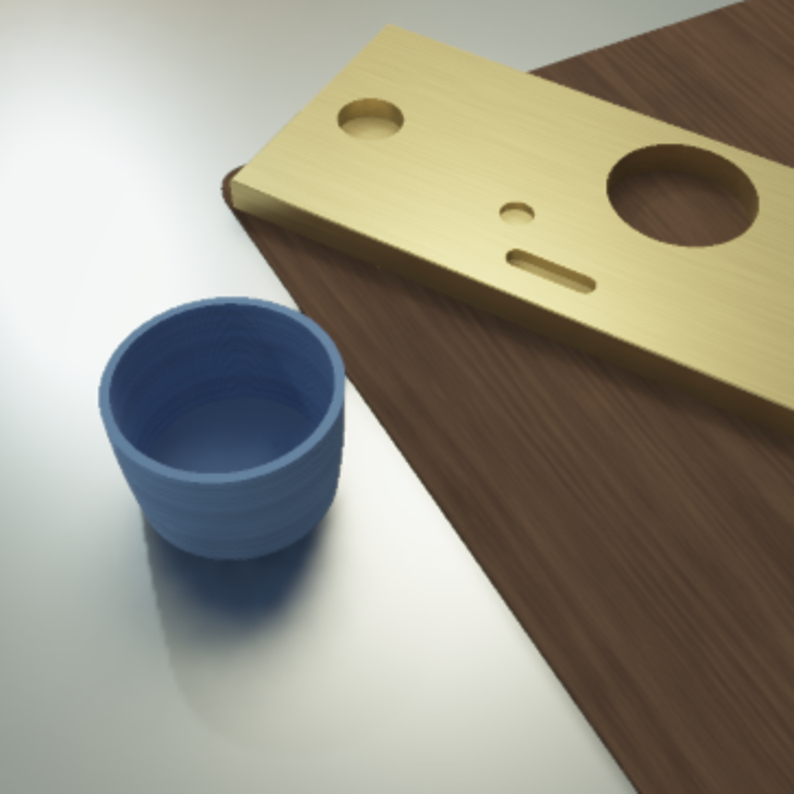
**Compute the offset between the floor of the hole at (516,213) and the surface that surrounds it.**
0.003 meters

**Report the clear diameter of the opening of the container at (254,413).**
0.051 meters

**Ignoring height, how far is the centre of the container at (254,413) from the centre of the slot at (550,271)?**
0.104 meters

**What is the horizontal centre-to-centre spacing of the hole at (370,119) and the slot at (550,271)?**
0.084 meters

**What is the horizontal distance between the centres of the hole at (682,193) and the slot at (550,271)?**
0.055 meters

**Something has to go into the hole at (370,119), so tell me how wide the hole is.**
0.021 meters

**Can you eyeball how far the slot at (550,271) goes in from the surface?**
0.004 meters

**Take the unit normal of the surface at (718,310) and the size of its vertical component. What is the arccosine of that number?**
0°

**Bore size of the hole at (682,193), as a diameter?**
0.047 meters

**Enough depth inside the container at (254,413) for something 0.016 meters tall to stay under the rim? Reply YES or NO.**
YES

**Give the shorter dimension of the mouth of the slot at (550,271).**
0.007 meters

